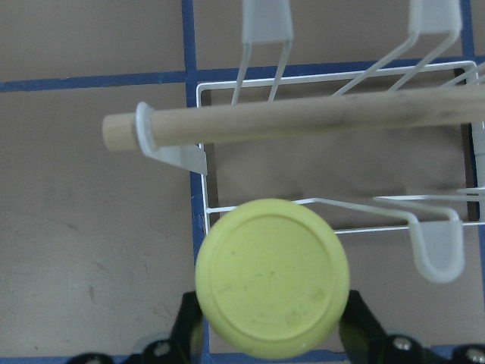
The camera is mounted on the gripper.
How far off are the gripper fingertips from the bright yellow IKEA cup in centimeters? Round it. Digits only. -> 3
